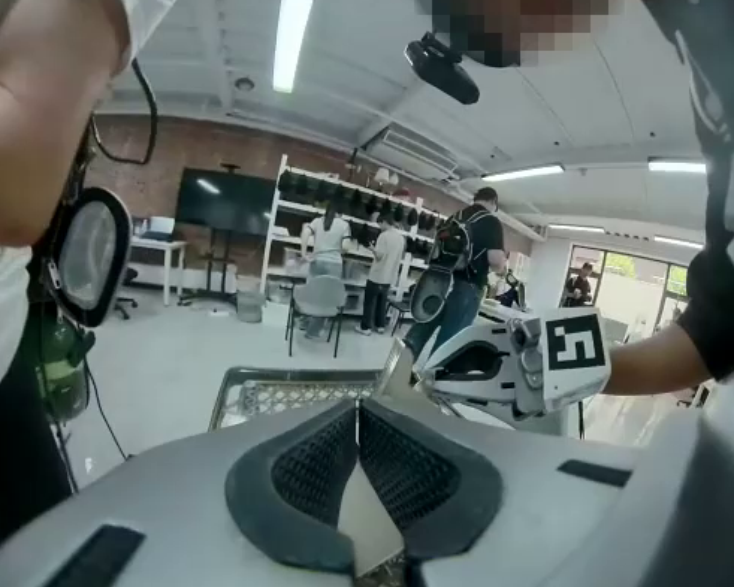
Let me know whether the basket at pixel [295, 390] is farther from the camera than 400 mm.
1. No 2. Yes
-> 2
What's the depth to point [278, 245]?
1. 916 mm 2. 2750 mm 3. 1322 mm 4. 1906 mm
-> 2
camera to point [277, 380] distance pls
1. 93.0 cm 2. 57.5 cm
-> 2
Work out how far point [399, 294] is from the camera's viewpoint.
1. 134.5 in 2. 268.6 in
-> 1
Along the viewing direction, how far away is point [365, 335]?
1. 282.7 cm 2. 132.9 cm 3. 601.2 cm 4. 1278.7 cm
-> 1
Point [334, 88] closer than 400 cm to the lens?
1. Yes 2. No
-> 1
